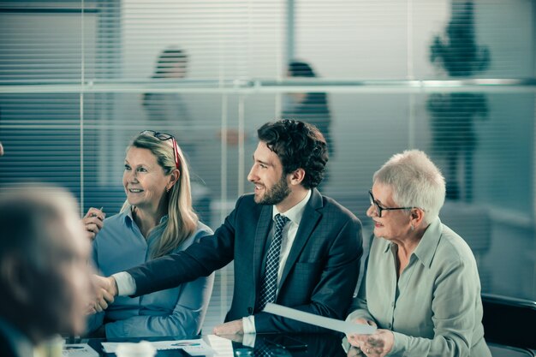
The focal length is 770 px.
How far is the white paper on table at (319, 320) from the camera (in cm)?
243.9
